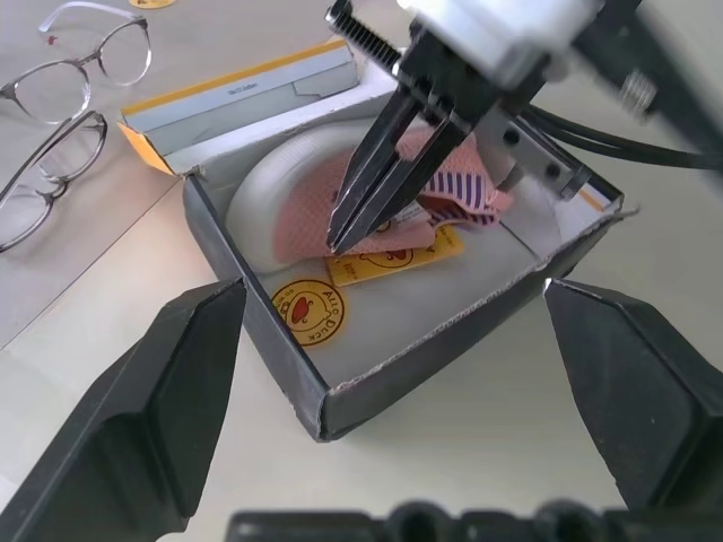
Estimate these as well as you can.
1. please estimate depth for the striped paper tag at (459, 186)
25.1 cm
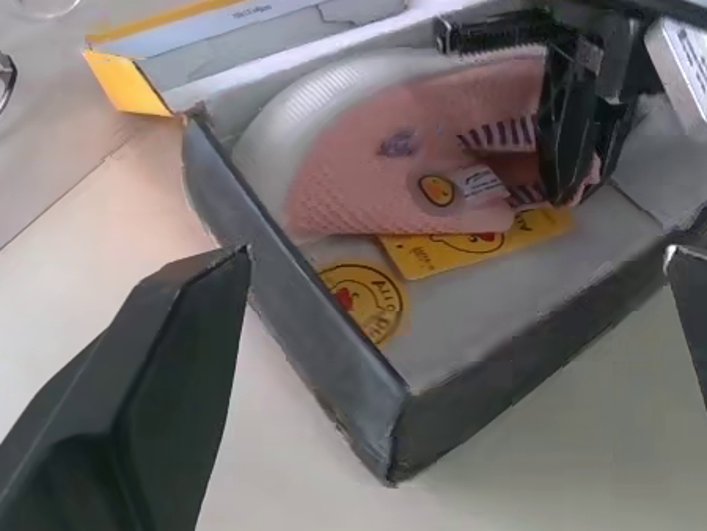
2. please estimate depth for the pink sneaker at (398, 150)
23.4 cm
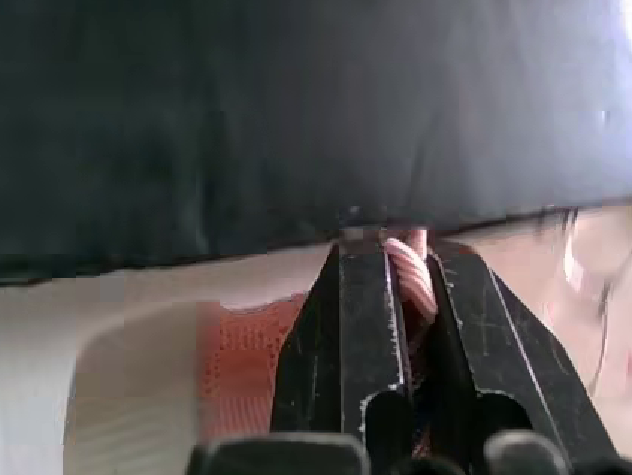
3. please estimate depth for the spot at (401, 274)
8.3 cm
